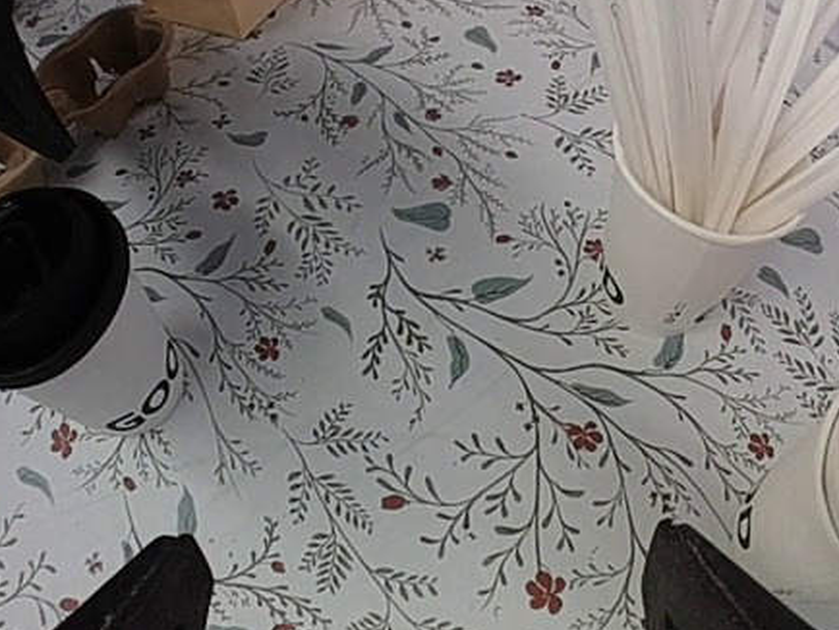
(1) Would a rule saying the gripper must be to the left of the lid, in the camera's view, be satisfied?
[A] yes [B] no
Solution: B
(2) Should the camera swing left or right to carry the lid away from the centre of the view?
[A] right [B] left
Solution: A
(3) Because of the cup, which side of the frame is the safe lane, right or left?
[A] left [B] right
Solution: B
